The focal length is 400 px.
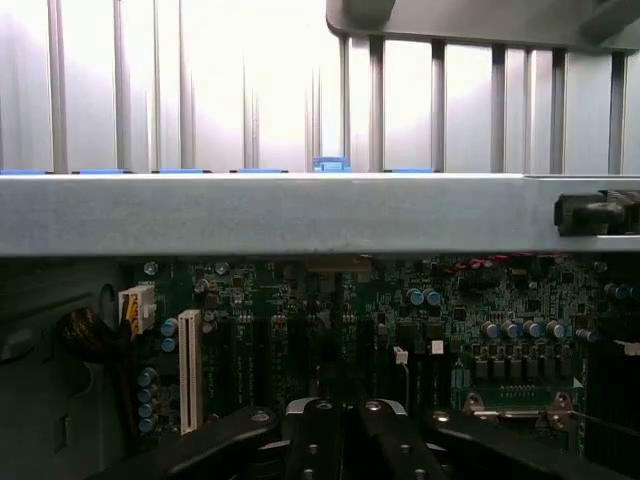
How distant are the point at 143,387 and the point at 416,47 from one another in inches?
10.49

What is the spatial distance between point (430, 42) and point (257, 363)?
227 millimetres

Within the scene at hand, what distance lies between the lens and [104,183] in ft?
0.263

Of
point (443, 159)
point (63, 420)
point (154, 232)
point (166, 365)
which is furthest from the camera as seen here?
point (443, 159)

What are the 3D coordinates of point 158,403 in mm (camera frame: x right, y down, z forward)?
(-95, 94, 232)

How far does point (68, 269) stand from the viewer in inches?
7.01

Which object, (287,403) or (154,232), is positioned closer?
(154,232)

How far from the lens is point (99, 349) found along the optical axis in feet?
0.547

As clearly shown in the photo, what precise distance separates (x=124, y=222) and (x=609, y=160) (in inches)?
11.58

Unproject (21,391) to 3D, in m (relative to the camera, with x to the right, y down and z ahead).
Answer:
(-0.115, 0.057, 0.150)

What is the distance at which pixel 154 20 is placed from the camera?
0.793ft

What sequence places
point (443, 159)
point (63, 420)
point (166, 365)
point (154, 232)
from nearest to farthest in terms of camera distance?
point (154, 232) → point (63, 420) → point (166, 365) → point (443, 159)

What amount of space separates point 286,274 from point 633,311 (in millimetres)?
215

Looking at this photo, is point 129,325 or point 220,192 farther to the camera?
point 129,325

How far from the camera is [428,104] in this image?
250mm

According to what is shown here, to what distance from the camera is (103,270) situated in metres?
0.210

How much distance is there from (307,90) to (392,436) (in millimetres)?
213

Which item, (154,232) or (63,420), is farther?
(63,420)

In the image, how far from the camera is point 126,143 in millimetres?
243

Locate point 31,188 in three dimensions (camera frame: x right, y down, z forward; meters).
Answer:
(-0.059, -0.012, 0.080)

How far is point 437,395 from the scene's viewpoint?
0.773ft

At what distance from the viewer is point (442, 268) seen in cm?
23.0

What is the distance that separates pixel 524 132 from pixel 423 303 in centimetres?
13.0
